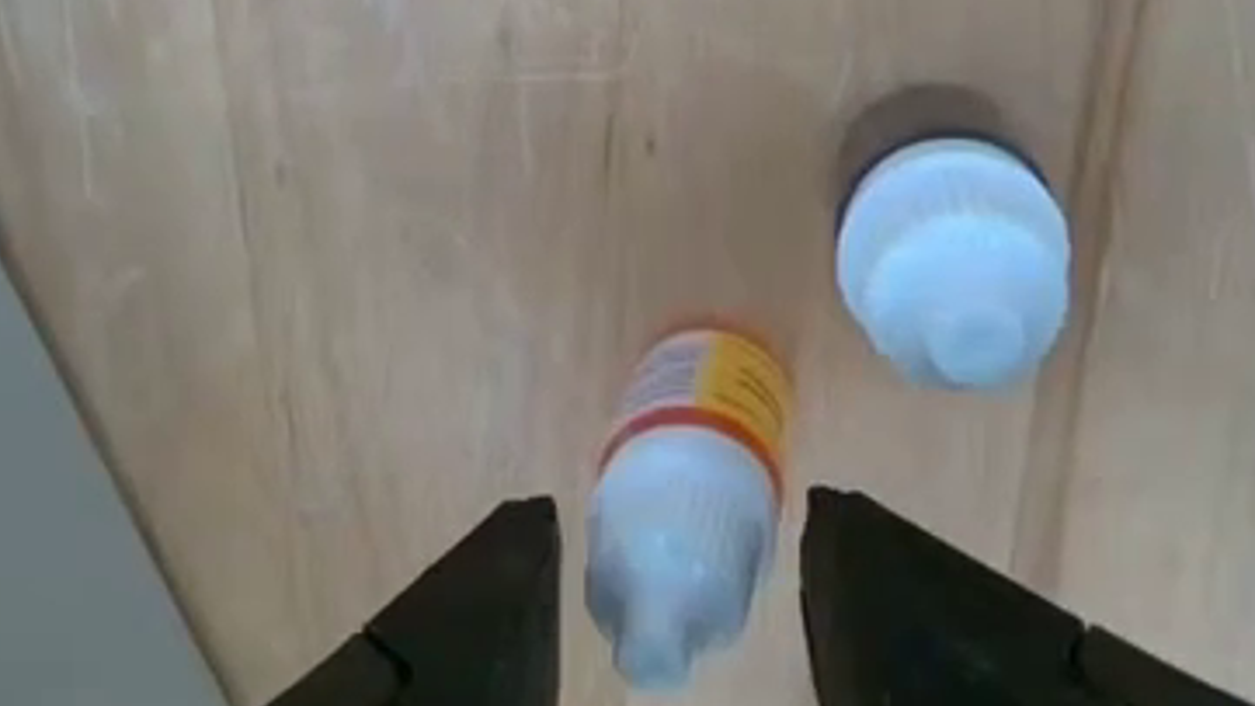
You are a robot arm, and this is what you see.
**Question:** how far away is the orange-labelled bottle at <679, 506> from the camera in this shot
Give it in m. Round it.
**Answer:** 0.10 m

**Question:** Estimate the camera's range to the white-capped bottle at <957, 262>. Give it in m. Round it.
**Answer:** 0.08 m

